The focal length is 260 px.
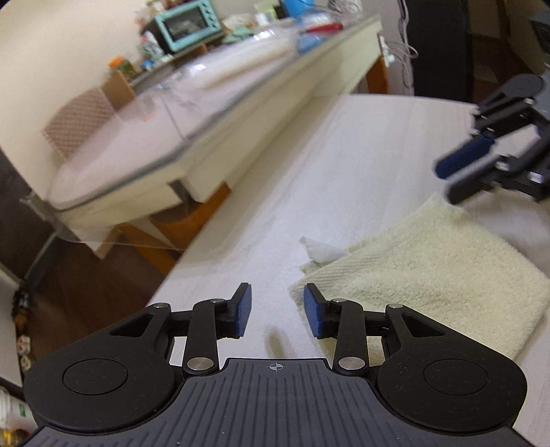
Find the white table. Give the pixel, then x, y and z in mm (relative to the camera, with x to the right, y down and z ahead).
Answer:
(343, 171), at (73, -57, 260)

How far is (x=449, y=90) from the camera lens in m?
0.768

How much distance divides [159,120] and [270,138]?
167 millimetres

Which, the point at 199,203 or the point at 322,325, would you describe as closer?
the point at 322,325

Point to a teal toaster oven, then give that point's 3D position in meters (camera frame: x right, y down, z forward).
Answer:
[187, 22], at (-0.558, -1.300, 1.187)

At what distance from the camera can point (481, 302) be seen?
0.116 meters

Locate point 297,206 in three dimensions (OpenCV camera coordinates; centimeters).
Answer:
(2.2, -1.9, 25.1)

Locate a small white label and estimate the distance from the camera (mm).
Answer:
(319, 249), 194 mm

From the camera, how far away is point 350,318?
3.44 inches

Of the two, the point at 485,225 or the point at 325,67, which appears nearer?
the point at 485,225

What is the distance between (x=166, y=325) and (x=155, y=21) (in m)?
1.708

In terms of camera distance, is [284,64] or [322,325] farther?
[284,64]

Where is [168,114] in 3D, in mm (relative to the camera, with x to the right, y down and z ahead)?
(-158, -166, 333)

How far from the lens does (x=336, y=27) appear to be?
17.09 inches

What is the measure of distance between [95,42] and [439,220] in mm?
1843

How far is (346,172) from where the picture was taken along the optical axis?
25.7cm

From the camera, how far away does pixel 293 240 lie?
227 mm

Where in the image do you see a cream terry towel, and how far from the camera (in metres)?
(422,271), 0.147 metres

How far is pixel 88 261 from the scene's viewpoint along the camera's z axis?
59.81 inches

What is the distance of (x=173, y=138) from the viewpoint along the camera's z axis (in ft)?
0.815

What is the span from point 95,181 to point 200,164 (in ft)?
0.534

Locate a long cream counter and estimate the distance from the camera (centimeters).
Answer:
(240,113), 26.2 centimeters
